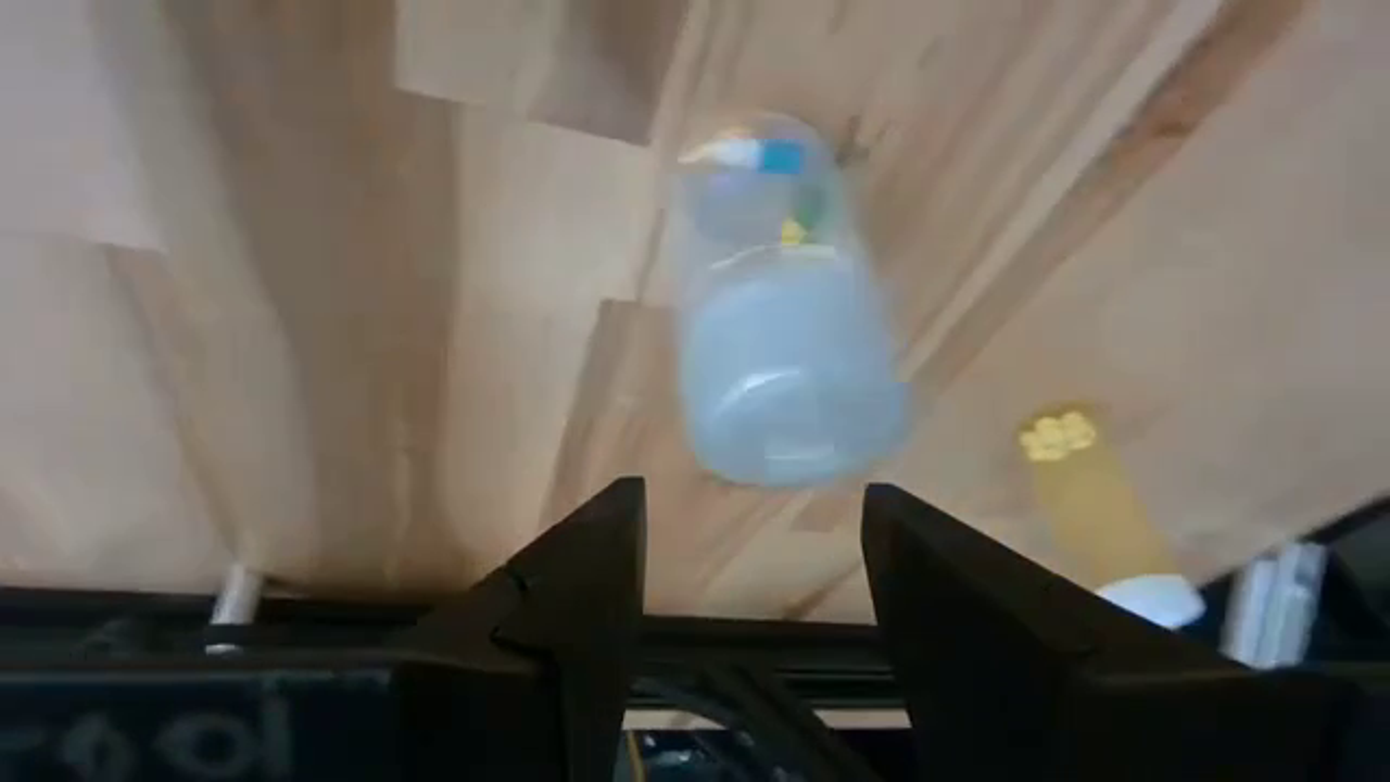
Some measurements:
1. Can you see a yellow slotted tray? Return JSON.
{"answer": false}
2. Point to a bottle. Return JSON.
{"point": [776, 357]}
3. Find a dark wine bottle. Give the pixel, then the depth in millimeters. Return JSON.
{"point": null, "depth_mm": null}
